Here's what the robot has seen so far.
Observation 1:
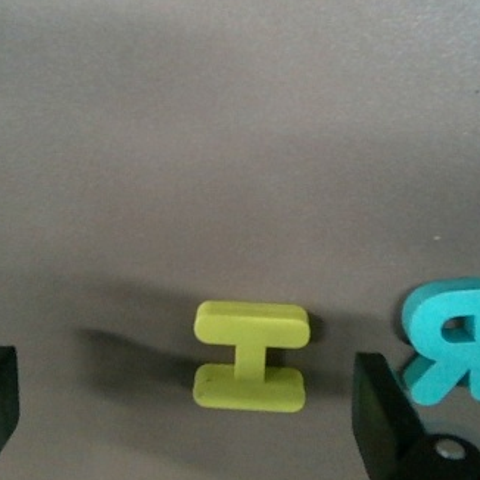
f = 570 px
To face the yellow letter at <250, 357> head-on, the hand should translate 1.8 cm to the right and 0.9 cm up.
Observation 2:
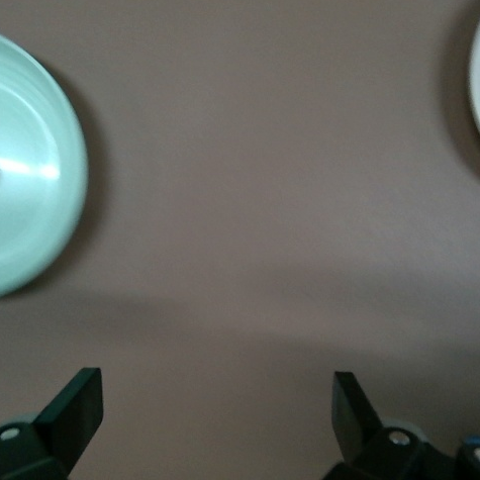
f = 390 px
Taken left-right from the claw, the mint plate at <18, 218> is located 16.1 cm to the left.
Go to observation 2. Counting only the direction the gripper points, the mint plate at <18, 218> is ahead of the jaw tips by 14.0 cm.
